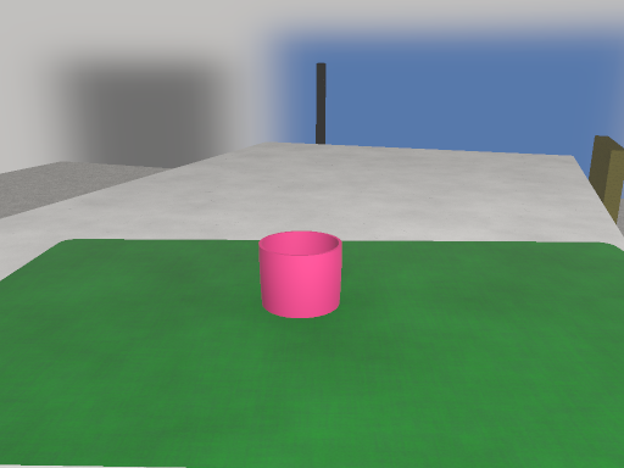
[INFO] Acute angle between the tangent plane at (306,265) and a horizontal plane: 90 degrees
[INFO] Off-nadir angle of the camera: 73 degrees
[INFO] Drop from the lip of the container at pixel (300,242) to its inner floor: 1.2 inches
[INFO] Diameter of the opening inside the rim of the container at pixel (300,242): 1.7 inches
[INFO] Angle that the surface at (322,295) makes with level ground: 88 degrees
